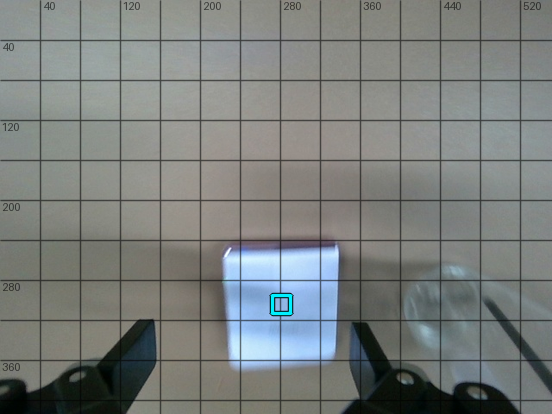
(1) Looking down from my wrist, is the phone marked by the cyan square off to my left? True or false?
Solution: false
